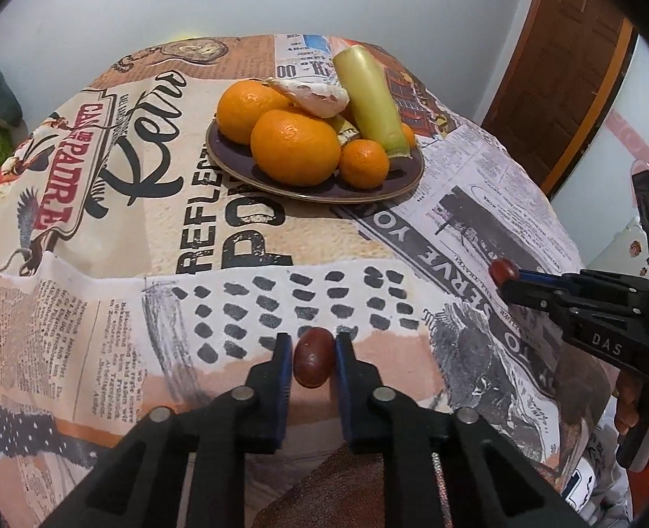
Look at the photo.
Distance of the spot at [176, 148] from the lens?
(a) 0.204 meters
(b) 0.310 meters
=> a
Distance of the spot at [218, 449] from the lens?
(a) 0.053 meters
(b) 0.034 meters
=> a
Distance of the spot at [376, 408] from the lens?
(a) 0.107 meters
(b) 0.073 meters
=> b
Distance of the spot at [451, 55] from the lens?
(a) 4.644 meters
(b) 1.260 meters
(c) 8.914 meters
(d) 2.419 meters
=> b
